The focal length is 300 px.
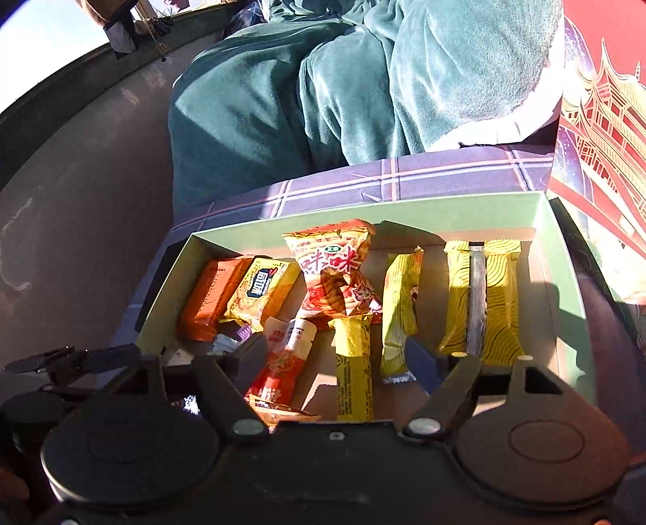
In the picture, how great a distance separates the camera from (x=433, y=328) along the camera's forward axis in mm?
222

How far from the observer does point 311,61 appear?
463 millimetres

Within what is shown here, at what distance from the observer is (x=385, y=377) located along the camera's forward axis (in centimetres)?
20.4

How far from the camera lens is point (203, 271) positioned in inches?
13.23

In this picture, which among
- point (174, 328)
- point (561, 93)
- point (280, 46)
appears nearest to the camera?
point (561, 93)

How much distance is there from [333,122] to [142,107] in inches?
39.36

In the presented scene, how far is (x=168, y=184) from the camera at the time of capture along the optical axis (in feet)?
3.605

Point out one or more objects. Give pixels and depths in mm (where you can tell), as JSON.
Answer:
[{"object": "red-and-white sachet", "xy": [283, 355], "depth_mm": 231}, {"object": "wide yellow packet", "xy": [483, 299], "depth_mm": 200}, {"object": "red gift bag", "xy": [606, 121]}, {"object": "red-and-orange noodle snack bag", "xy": [335, 275], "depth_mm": 234}]

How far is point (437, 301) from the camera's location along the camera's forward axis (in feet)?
0.770

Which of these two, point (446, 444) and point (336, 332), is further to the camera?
point (336, 332)

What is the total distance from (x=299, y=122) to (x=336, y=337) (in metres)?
0.420

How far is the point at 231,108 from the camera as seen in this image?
465 millimetres

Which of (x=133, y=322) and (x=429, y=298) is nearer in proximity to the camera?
(x=429, y=298)

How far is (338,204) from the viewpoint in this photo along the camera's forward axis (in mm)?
360

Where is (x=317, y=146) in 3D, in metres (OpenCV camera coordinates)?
(-0.032, -0.220, 0.523)

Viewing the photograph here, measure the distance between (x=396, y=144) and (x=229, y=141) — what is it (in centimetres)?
28.0

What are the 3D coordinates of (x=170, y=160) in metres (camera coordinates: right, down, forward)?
(-0.716, -0.457, 1.104)

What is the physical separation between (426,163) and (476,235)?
142 mm
